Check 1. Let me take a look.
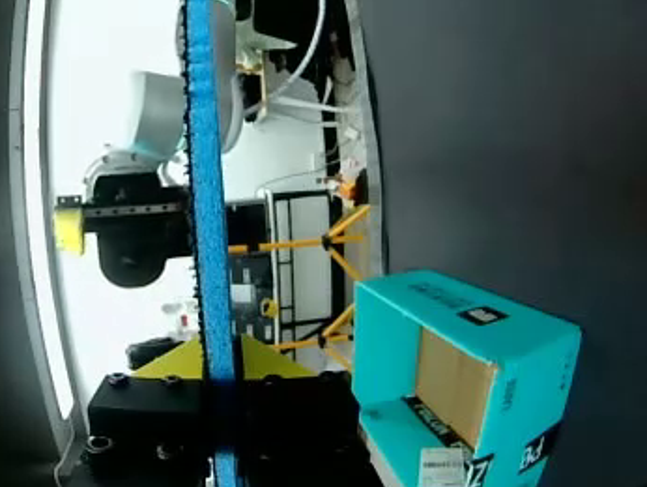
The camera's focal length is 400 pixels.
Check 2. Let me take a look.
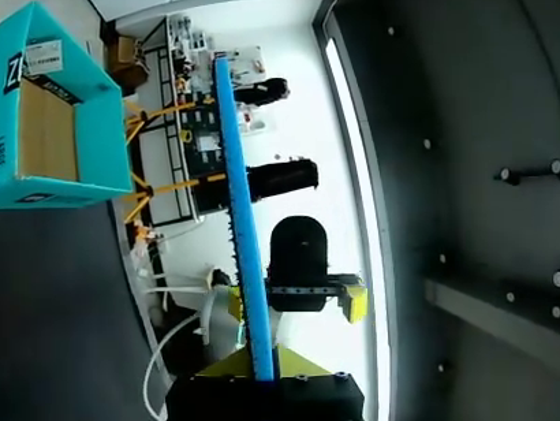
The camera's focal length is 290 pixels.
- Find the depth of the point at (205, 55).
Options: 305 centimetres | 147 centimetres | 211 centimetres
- 305 centimetres
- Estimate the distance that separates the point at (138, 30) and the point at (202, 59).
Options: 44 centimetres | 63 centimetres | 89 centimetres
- 89 centimetres
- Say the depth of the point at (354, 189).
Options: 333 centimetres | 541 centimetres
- 333 centimetres
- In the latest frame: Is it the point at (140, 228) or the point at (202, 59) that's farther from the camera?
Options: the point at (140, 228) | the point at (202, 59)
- the point at (202, 59)
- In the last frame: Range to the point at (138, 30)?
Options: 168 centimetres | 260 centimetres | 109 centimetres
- 260 centimetres
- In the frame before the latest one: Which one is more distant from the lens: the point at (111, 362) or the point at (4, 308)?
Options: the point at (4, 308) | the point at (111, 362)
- the point at (111, 362)
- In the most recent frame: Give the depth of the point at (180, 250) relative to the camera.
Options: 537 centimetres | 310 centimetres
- 310 centimetres
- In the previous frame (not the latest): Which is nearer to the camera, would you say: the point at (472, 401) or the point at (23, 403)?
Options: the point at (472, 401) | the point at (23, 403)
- the point at (472, 401)
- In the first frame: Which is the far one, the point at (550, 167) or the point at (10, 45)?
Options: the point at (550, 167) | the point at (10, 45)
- the point at (10, 45)
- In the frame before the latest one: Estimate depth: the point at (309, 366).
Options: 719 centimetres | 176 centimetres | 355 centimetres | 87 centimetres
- 355 centimetres
